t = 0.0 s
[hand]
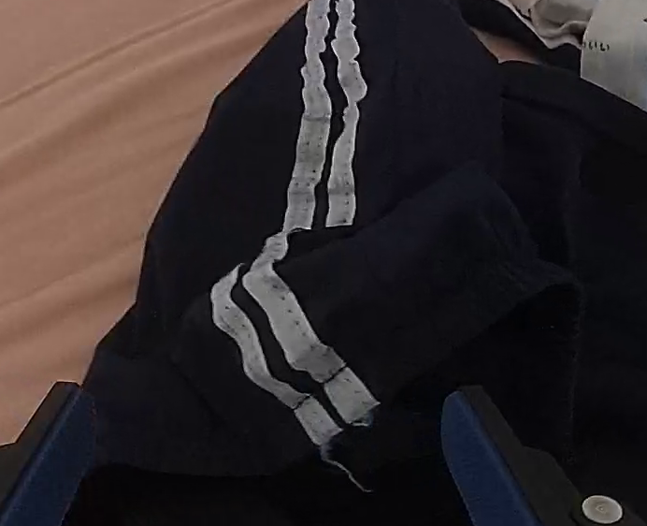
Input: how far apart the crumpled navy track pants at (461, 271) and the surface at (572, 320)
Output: approx 0.038 m
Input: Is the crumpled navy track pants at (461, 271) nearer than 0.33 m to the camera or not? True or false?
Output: True.
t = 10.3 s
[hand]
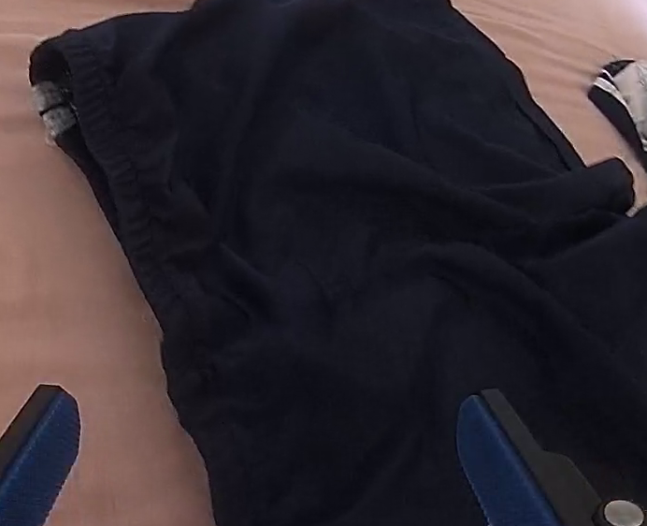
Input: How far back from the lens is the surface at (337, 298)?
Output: It's about 0.180 m away.
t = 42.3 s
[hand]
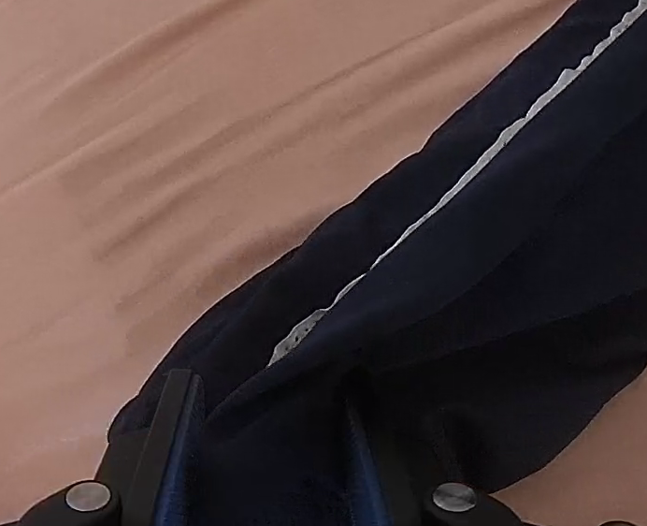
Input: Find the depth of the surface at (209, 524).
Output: Estimated at 0.109 m.
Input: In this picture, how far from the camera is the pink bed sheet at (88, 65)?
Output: Around 0.230 m.
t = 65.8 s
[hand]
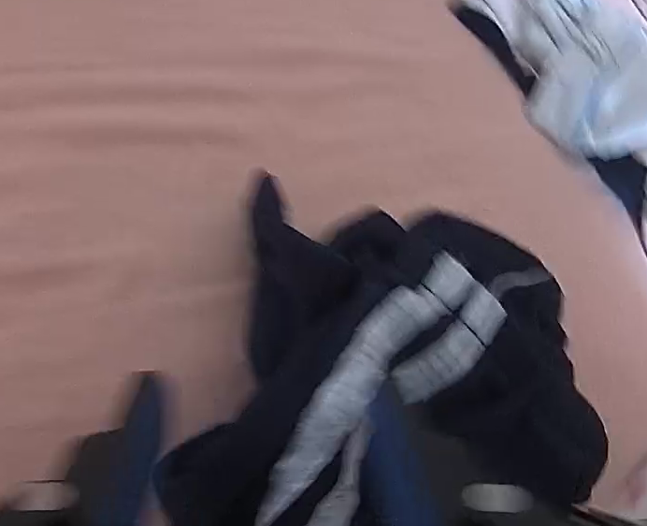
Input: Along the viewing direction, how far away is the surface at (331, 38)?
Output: Somewhere near 0.289 m.
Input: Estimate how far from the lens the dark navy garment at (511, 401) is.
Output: Depth: 0.184 m.
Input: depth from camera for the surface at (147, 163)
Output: Depth: 0.216 m.
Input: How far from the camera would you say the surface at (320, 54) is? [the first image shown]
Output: Close to 0.196 m.
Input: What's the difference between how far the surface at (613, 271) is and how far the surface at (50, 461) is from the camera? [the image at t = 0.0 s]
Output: About 0.091 m.
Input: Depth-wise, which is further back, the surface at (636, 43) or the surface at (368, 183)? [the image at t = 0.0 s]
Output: The surface at (636, 43) is farther.
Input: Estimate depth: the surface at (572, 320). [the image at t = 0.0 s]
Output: The depth is 0.151 m.
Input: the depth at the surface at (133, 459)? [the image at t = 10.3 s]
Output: Maybe 0.150 m.
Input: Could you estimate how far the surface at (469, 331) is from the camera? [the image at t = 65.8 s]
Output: I'd say 0.186 m.
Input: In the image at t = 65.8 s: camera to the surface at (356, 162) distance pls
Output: Its depth is about 0.265 m.
